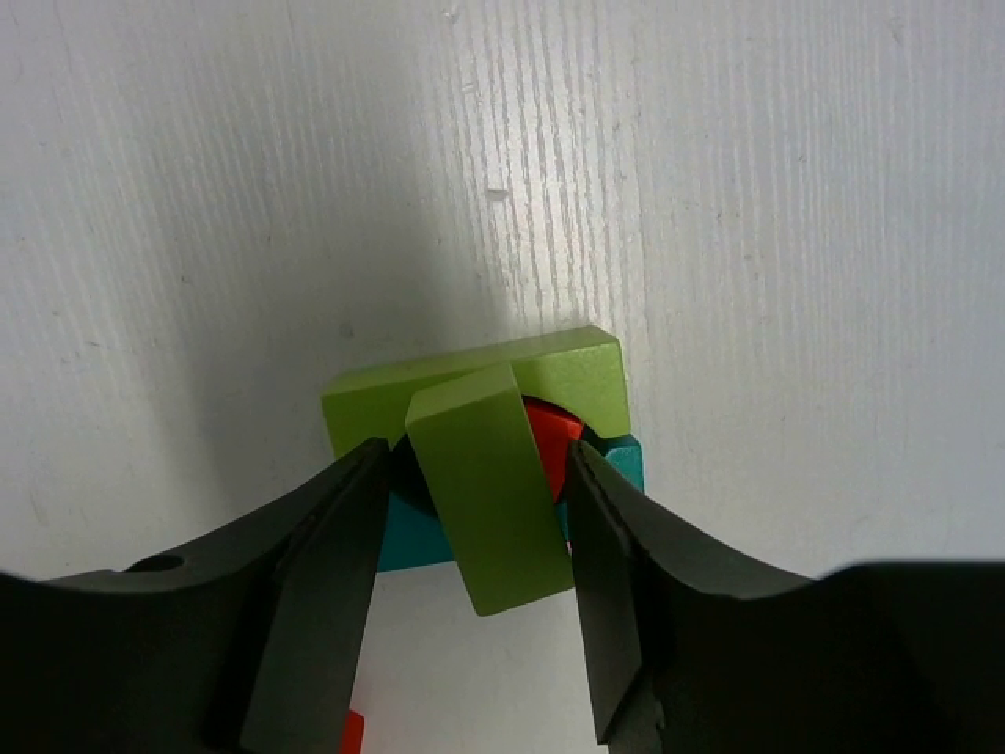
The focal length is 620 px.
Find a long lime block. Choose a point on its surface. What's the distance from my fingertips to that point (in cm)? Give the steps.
Where the fingertips would meet: pixel (476, 454), depth ≈ 14.9 cm
Long lime block: pixel (468, 428), depth ≈ 13.0 cm
Ahead = object depth - fingertip depth = 13.0 - 14.9 = -1.9 cm
Right of the fingertips ≈ -0.1 cm
Down from the fingertips ≈ -0.8 cm
Total distance = √(ahead² + right² + down²) = √((-1.9)² + (-0.1)² + (-0.8)²) = 2.1 cm
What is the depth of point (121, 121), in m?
0.152
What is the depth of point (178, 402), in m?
0.170
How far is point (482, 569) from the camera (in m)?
0.137
